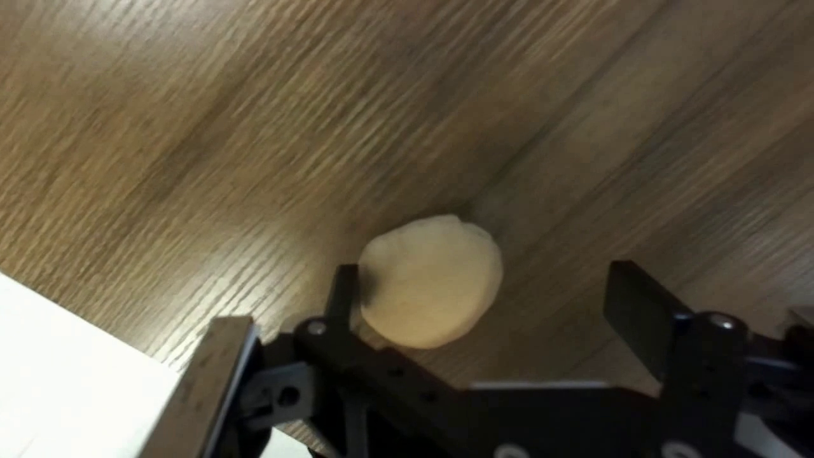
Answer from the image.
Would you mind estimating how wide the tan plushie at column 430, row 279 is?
about 5.2 cm
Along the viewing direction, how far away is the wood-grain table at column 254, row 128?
about 15.4 cm
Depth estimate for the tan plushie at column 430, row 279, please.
about 15.3 cm
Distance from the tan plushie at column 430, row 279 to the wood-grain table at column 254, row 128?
about 7.7 cm
